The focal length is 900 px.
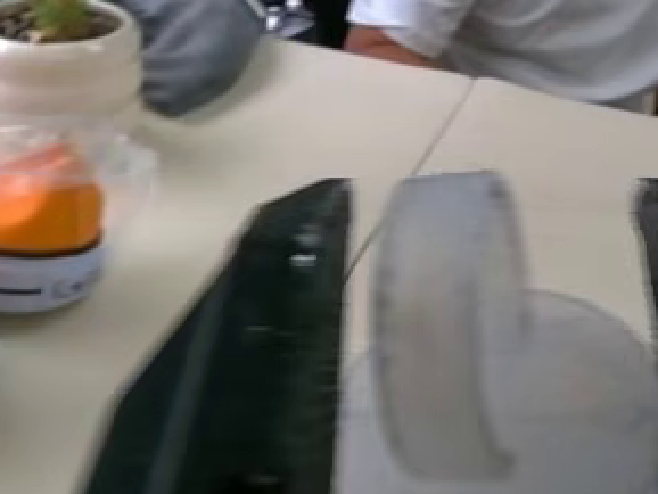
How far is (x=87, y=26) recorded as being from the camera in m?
0.50

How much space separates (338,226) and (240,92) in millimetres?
542

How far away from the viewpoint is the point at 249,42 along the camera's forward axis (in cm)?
64.1

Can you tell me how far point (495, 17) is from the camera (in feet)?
3.05

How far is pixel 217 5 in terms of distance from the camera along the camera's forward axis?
635mm

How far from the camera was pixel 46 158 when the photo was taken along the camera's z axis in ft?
1.22

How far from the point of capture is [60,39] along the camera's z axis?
1.598 ft

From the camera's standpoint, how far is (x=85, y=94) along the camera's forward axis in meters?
0.48

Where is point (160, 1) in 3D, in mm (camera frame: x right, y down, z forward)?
(-119, -174, 634)

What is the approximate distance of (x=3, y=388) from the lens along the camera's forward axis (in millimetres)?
366

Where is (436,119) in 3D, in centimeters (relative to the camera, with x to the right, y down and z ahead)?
(7.4, -8.9, 62.0)

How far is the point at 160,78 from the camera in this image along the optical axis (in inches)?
22.41

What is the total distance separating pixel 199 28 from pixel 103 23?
103mm

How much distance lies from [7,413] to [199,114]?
0.885 ft

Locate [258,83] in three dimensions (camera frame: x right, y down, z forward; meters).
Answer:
(-0.050, -0.115, 0.630)
